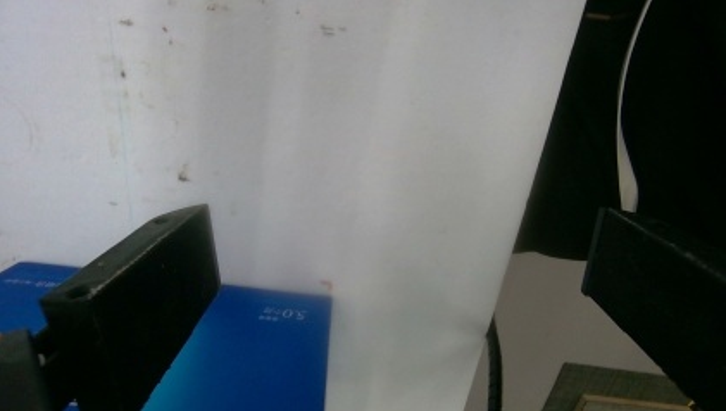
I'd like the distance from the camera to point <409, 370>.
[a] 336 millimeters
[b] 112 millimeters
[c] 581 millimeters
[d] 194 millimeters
[a]
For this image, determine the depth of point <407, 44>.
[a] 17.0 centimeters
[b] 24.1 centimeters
[b]
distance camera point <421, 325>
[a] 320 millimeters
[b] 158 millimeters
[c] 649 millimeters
[a]
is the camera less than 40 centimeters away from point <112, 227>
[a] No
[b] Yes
[b]
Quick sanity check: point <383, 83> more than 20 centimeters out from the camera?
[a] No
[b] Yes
[b]
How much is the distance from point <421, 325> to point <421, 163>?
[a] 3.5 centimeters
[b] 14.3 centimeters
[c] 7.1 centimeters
[b]
